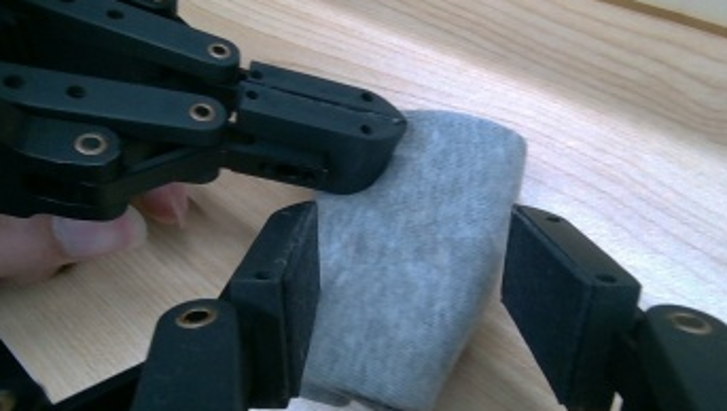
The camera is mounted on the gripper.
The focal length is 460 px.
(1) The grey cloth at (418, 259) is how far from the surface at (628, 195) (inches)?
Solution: 2.9 in
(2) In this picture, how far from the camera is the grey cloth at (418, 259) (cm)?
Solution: 10.4 cm
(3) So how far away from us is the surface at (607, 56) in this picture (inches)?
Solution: 6.1 in
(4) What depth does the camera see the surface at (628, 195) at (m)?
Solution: 0.133 m
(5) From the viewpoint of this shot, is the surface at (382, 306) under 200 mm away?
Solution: yes
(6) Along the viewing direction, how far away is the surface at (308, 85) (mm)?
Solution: 121 mm
